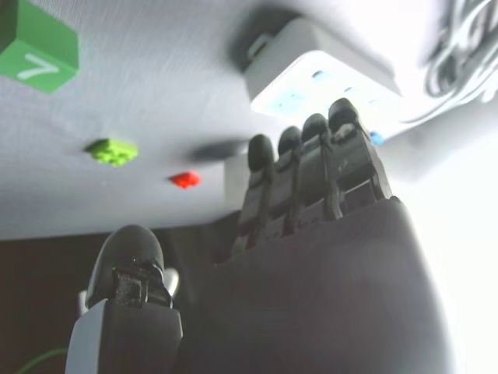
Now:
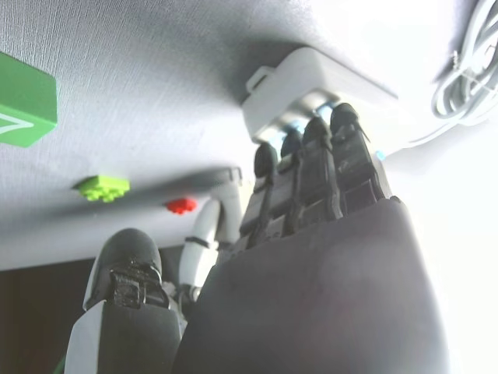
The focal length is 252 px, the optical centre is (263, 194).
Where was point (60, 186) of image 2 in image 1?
[73, 147]
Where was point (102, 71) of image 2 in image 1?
[118, 29]
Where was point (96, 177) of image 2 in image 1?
[107, 140]
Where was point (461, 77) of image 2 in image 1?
[451, 56]
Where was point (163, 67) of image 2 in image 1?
[173, 29]
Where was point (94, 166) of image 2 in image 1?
[106, 128]
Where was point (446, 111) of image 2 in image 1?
[438, 89]
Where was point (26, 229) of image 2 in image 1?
[39, 193]
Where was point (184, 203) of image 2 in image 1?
[188, 177]
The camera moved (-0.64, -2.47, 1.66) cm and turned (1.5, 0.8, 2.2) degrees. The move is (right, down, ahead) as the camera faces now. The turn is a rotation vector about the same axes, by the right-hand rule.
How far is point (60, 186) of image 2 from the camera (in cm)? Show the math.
In image 1: (73, 147)
Lens distortion: small
Corrected for the turn = (73, 147) rotated by (-1.5, -0.8, -2.2) degrees = (67, 161)
Shift in y = 161 - 186 = -25 px
Pixels from centre = 161 - 194 = -33 px
Depth = (focal length * move down - pixels from centre * move ahead) / shift = (252 * (-2.47) - (-33) * 1.66) / (-25) = (-622.44 - (-54.78)) / (-25) = -567.66 / (-25) = 22.7 cm
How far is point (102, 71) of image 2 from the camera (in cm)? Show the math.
In image 1: (118, 29)
Lens distortion: small
Corrected for the turn = (118, 29) rotated by (-1.5, -0.8, -2.2) degrees = (110, 43)
Shift in y = 43 - 71 = -28 px
Pixels from centre = 43 - 194 = -151 px
Depth = (focal length * move down - pixels from centre * move ahead) / shift = (252 * (-2.47) - (-151) * 1.66) / (-28) = (-622.44 - (-250.66)) / (-28) = -371.78 / (-28) = 13.3 cm
